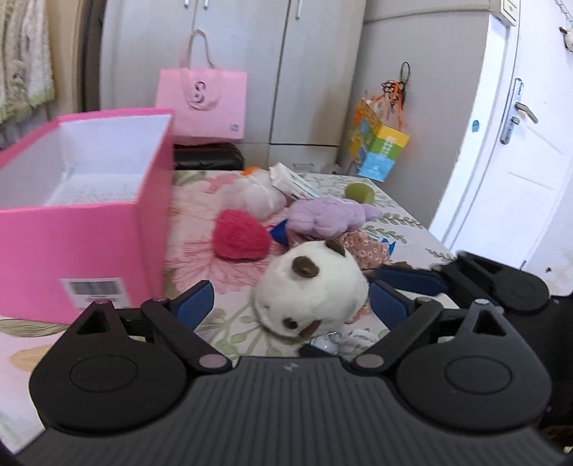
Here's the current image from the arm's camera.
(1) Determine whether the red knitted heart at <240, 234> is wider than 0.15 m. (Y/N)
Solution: N
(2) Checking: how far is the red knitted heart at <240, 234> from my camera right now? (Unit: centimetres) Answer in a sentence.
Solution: In this image, the depth of the red knitted heart at <240, 234> is roughly 25.2 cm.
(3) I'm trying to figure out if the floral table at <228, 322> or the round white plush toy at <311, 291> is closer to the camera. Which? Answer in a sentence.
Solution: Between the round white plush toy at <311, 291> and the floral table at <228, 322>, the nearer to the camera turns out to be the round white plush toy.
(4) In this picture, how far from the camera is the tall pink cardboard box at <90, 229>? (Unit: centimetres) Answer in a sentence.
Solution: The distance from the camera to the tall pink cardboard box at <90, 229> is 12.0 cm.
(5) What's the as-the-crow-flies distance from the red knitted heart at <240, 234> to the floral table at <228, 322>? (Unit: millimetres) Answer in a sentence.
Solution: The red knitted heart at <240, 234> and the floral table at <228, 322> are 86 mm apart.
